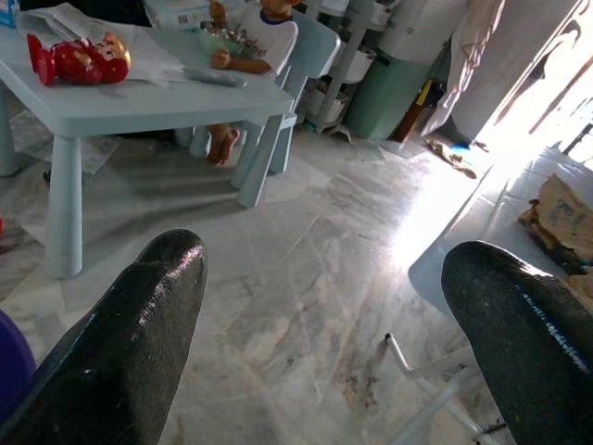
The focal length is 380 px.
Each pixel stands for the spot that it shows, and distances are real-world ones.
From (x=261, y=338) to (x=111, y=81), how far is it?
72.6cm

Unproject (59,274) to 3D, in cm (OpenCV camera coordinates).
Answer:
(-58.5, 13.5, 92.8)

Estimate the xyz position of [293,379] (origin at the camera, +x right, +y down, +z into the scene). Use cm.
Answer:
(-0.9, 41.0, 96.6)

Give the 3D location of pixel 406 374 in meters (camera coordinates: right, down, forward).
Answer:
(0.313, 0.439, 1.068)

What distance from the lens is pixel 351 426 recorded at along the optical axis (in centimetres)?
93.0

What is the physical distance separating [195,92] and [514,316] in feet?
3.286

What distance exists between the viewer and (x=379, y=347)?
1.143 meters

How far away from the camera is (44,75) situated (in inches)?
28.70

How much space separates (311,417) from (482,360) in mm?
940

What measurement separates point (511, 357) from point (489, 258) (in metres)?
0.022

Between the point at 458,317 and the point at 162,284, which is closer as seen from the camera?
the point at 162,284

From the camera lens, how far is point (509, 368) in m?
0.075

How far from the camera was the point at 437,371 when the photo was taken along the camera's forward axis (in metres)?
0.954

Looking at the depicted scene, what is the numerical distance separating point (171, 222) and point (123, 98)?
0.479 m

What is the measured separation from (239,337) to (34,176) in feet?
2.623

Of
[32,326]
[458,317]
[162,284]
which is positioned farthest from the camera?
[32,326]

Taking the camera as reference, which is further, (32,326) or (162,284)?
(32,326)

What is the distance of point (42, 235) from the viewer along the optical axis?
101.0cm

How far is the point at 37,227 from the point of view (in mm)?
1022

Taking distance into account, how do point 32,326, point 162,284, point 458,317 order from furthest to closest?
1. point 32,326
2. point 458,317
3. point 162,284

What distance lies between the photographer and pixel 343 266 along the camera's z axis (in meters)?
1.353

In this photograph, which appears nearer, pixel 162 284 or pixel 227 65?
pixel 162 284

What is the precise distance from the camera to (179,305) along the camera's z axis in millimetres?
81
